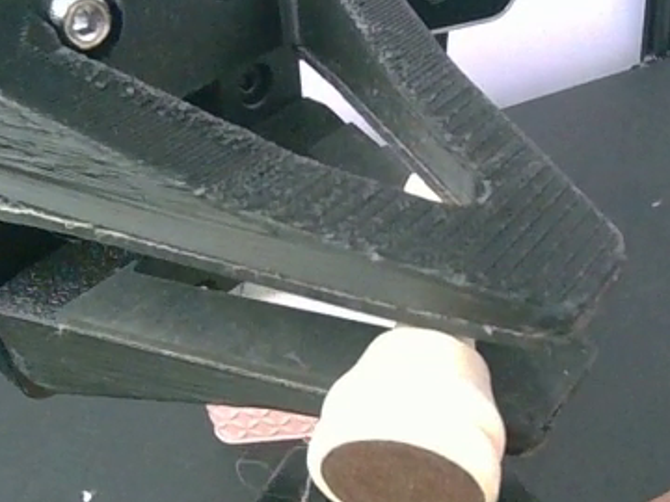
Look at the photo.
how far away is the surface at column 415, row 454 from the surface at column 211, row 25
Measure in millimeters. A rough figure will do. Measured in 3D, the distance from the surface at column 211, row 25 to the surface at column 415, row 454 is 62 mm.
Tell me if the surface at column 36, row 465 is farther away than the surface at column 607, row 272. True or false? true
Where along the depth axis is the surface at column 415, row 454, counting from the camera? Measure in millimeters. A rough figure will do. The estimated depth of the surface at column 415, row 454 from the camera is 66 mm.
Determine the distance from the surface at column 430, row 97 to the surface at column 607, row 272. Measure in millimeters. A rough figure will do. The real-world distance between the surface at column 430, row 97 and the surface at column 607, row 272 is approximately 29 mm.
